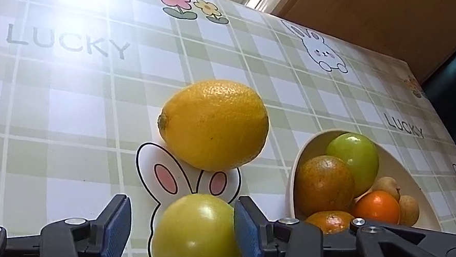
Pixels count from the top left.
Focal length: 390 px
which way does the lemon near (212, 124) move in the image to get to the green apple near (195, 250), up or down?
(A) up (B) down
(B)

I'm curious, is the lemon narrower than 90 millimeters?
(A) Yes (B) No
(A)

